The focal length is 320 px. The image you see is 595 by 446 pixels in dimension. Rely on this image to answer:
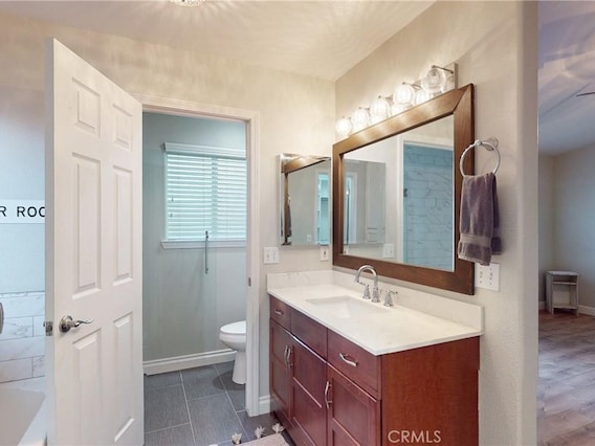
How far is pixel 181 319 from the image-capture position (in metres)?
3.03

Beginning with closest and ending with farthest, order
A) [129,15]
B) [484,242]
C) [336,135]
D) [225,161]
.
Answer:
[484,242]
[129,15]
[336,135]
[225,161]

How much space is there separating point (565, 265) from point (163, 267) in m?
6.25

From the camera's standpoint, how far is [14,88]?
1.75 metres

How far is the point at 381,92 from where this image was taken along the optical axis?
200 centimetres

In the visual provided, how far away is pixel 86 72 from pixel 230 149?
170 cm

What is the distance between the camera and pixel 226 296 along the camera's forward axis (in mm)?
3199

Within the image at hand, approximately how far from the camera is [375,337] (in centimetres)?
129

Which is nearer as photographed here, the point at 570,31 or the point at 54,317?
the point at 54,317

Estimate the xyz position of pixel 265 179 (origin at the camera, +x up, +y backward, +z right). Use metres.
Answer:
(0.31, -2.29, -0.23)

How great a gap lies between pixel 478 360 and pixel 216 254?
2400 millimetres

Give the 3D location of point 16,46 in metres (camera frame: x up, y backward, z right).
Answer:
(0.96, -1.75, -1.52)

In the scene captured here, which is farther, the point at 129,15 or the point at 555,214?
the point at 555,214

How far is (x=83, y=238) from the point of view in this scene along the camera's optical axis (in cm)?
149

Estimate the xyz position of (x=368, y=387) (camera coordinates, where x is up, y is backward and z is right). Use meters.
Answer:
(-0.64, -1.23, 0.27)

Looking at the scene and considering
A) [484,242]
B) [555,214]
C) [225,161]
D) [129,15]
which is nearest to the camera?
[484,242]

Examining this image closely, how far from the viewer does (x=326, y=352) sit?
60.7 inches

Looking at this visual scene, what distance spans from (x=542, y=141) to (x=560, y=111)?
1.22 meters

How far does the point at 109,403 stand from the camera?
1.66m

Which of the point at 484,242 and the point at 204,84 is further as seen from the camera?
the point at 204,84

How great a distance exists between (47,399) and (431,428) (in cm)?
155

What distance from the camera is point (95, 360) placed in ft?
5.15

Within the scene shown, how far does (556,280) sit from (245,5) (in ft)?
19.5
